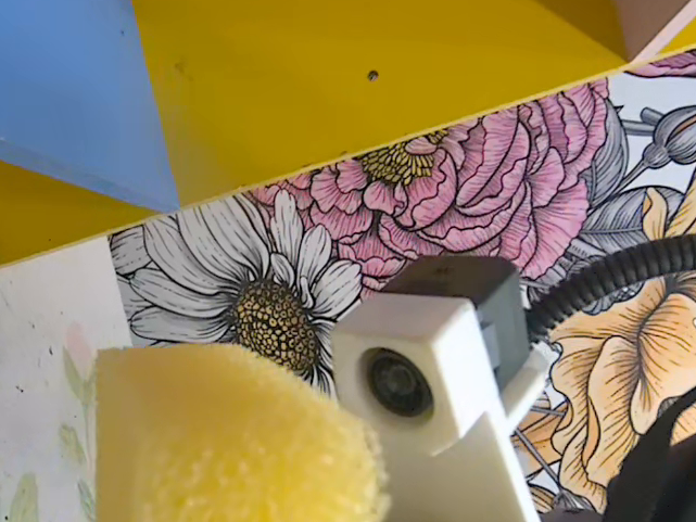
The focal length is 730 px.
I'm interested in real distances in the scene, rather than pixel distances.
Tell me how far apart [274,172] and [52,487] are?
0.26 m

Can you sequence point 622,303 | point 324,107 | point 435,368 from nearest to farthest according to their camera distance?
point 435,368
point 324,107
point 622,303

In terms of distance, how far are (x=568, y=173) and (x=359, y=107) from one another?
15.08 inches

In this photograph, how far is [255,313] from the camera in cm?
76.9

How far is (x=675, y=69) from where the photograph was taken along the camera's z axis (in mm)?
749

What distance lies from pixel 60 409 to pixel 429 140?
43.6cm

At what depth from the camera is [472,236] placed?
758mm

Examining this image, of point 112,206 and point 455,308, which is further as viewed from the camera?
point 112,206

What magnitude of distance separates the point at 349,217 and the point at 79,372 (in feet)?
1.06

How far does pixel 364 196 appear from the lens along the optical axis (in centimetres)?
76.4

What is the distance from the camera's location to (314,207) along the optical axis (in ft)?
2.52

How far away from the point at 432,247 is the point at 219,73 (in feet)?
1.22

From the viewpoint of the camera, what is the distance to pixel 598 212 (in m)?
0.75

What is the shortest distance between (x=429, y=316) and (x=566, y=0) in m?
0.29

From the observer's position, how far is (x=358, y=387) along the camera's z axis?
0.613 ft

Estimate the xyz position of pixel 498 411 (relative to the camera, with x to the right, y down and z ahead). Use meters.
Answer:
(0.036, 0.035, 0.187)

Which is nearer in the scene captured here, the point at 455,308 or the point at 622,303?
the point at 455,308

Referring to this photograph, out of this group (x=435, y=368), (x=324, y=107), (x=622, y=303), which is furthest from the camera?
(x=622, y=303)

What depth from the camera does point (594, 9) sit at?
420 mm

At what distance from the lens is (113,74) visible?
14.44 inches

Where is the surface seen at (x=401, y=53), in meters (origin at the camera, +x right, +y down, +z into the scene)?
(0.025, -0.107, 0.426)

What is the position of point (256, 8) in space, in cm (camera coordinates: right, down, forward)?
(-5.7, -13.6, 43.3)
